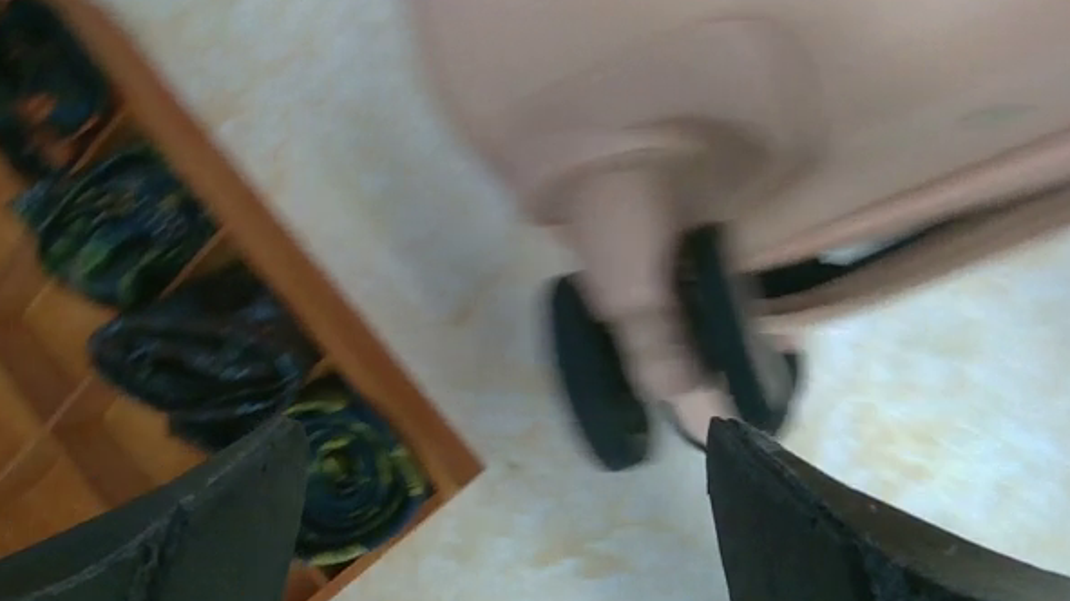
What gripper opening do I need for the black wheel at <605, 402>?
0.016 metres
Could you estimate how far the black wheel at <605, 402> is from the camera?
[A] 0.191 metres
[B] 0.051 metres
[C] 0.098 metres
[A] 0.191 metres
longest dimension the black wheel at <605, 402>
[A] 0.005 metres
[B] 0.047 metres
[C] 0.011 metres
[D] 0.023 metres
[B] 0.047 metres
